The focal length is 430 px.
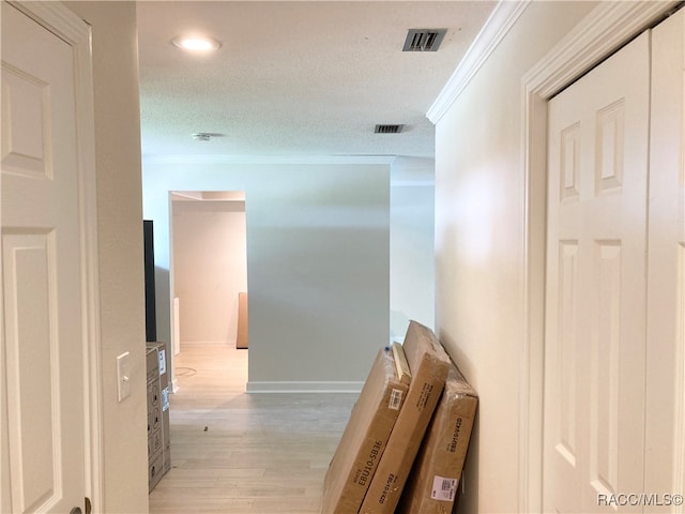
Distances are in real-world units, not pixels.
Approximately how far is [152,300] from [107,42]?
3.24 m

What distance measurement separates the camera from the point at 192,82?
2.24m

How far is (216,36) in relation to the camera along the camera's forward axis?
171cm

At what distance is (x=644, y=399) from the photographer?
2.91 ft

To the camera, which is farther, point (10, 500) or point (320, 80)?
point (320, 80)

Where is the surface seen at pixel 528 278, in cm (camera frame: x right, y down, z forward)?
(59, 7, 138)

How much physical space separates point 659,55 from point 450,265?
68.2 inches

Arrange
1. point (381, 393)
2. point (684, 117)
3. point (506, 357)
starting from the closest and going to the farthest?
point (684, 117) < point (506, 357) < point (381, 393)

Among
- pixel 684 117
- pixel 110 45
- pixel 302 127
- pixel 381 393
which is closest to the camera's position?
pixel 684 117

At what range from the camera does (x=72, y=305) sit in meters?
1.04

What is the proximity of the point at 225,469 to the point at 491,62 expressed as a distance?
2972mm

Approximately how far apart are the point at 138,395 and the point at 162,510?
161 centimetres

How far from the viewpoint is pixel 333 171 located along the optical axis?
4.54 metres

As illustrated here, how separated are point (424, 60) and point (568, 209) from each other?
1.10 meters

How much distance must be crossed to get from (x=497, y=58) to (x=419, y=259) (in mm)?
4691

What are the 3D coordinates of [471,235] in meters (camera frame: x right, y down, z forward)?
(0.62, -0.10, 2.06)

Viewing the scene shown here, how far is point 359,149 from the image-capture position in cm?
406

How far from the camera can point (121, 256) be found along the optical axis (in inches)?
50.4

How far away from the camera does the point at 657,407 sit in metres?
0.85

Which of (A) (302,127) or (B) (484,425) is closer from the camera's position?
(B) (484,425)

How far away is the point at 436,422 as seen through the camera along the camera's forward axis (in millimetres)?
1950

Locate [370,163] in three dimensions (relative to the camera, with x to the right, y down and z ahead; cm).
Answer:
(30, -98, 452)

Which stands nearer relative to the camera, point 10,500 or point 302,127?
point 10,500
